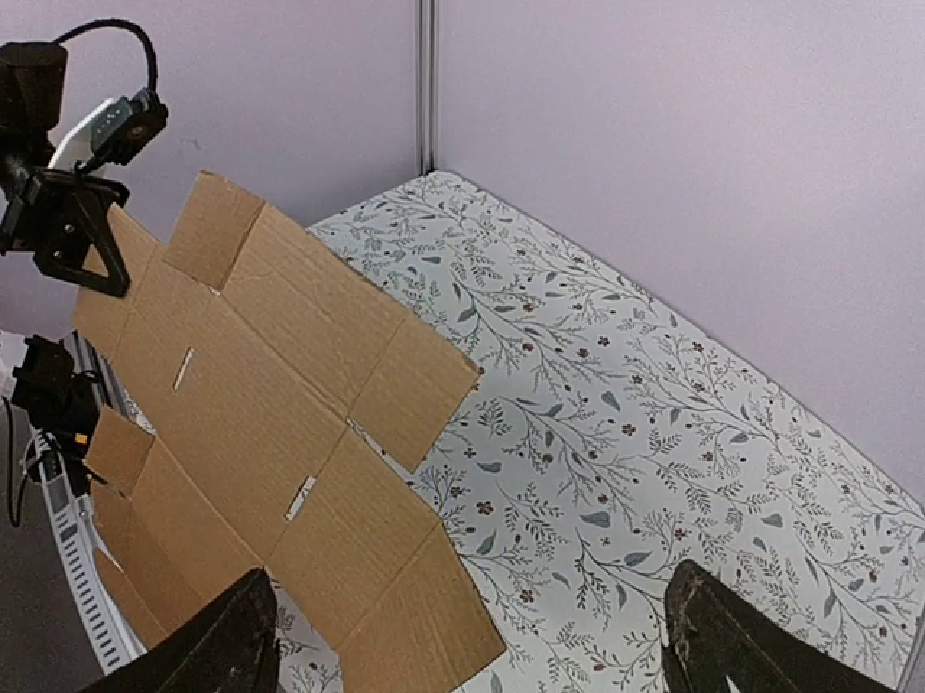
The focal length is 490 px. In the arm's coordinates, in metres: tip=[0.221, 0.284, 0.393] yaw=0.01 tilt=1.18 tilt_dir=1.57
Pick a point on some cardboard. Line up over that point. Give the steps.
Cardboard: pixel (252, 345)
Spot straight below the gripper: (463, 650)
Offset right in the image ≈ -0.104 m
Offset up in the image ≈ 0.132 m
Image right, in the arm's axes = (cos(yaw), sin(yaw)) = (cos(0.01), sin(0.01)) = (1.000, 0.010)
Image up, in the arm's axes = (-sin(yaw), cos(yaw)) = (-0.010, 1.000)
Move = offset right × image right + offset up × image up = -0.104 × (1.000, 0.010) + 0.132 × (-0.010, 1.000) = (-0.105, 0.131) m
New position = tip + move = (0.221, 0.284) + (-0.105, 0.131) = (0.116, 0.415) m
Distance to move = √((-0.105)² + 0.131²) = 0.168 m
Lined up already (within 0.02 m)? 0.168 ≥ 0.02, so no
